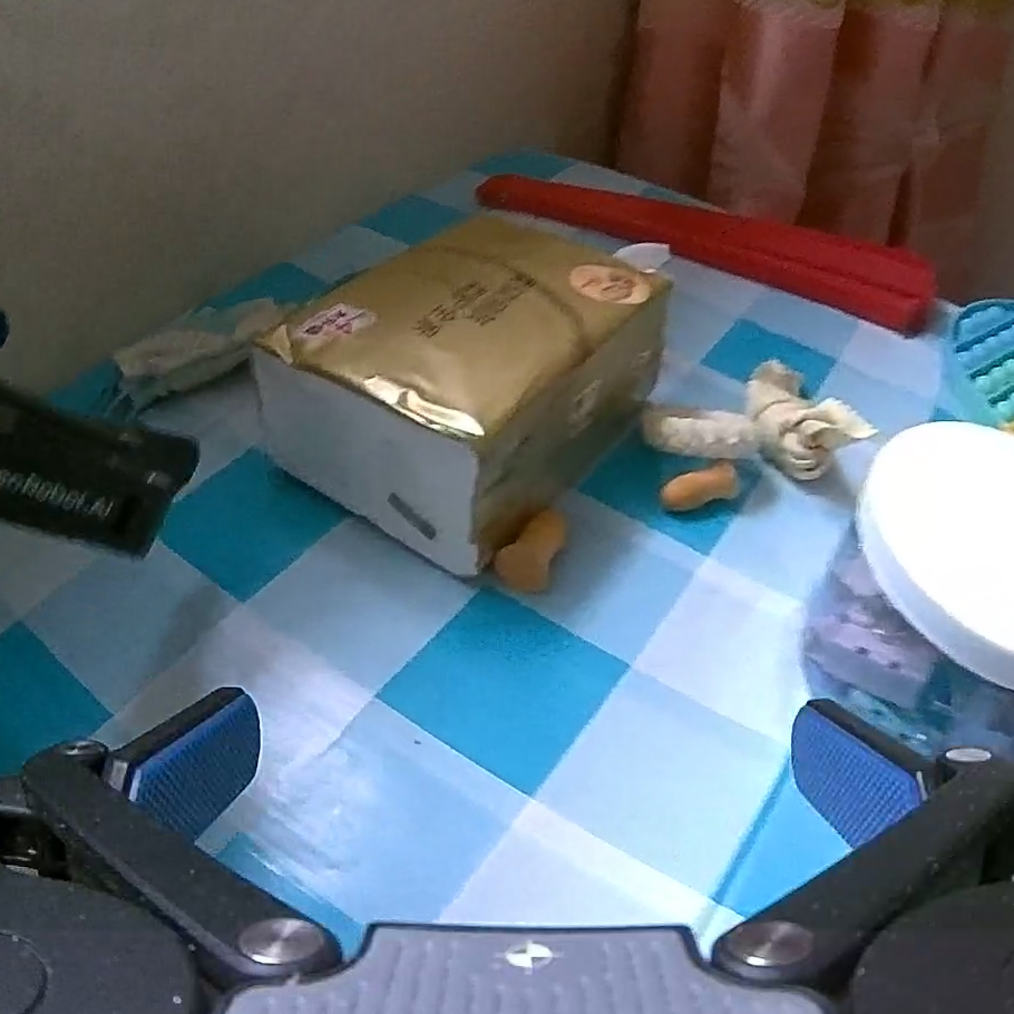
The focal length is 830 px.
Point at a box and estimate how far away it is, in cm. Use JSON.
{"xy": [460, 381], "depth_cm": 24.1}
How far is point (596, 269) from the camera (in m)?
0.30
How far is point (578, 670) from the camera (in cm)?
24.3
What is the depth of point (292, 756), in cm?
21.2
